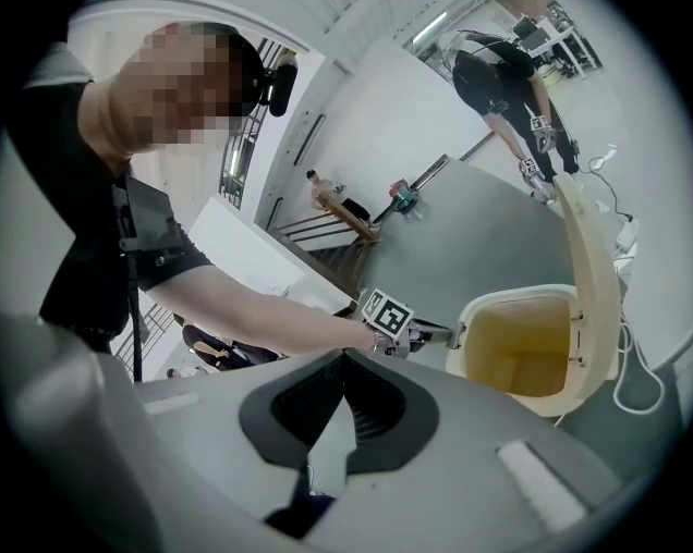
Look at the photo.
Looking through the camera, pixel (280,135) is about 2565 mm away.
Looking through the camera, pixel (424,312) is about 1176 mm away.
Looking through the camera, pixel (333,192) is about 3752 mm away.
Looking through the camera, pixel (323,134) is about 3461 mm away.
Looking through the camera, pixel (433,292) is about 1230 mm away.
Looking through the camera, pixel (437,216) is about 1933 mm away.
